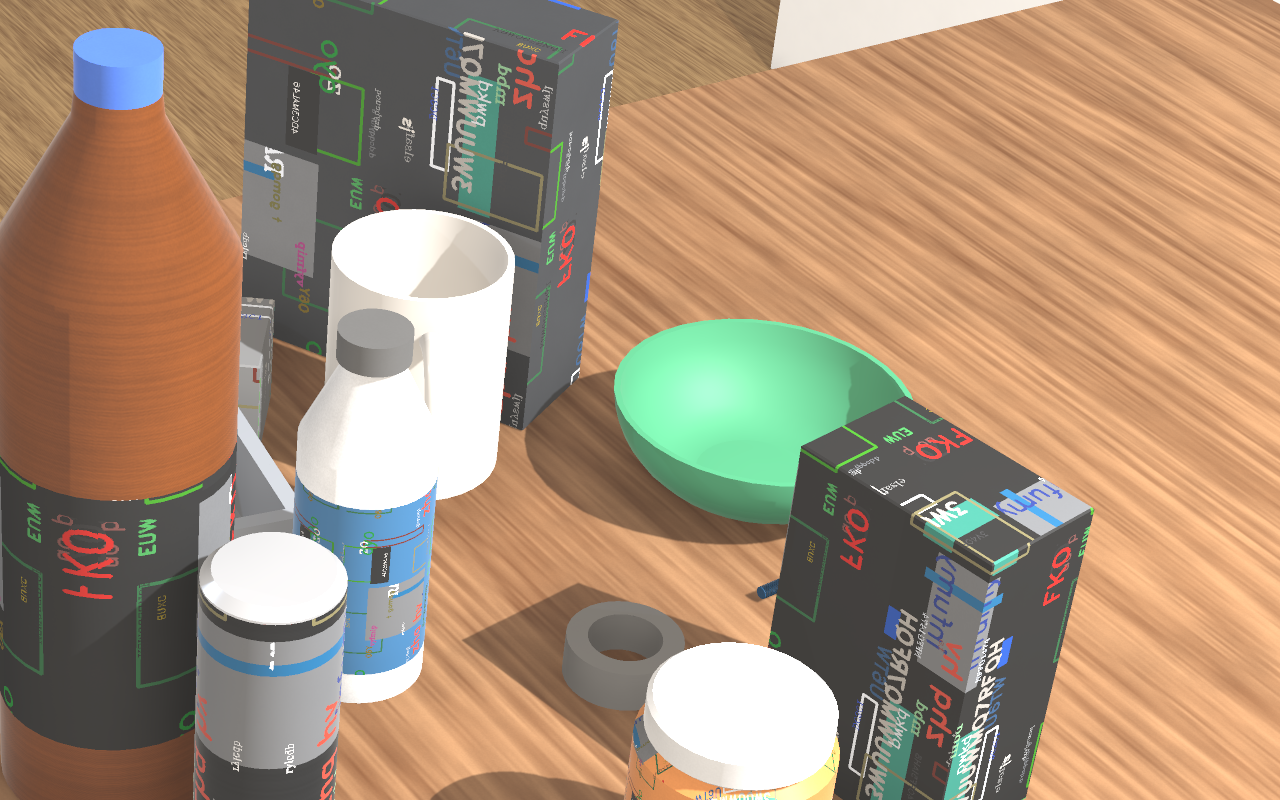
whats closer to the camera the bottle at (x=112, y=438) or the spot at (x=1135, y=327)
The bottle at (x=112, y=438)
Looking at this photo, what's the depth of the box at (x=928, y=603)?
41.6 inches
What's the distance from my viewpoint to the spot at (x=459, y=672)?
46.2 inches
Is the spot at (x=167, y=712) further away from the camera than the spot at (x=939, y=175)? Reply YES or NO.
NO
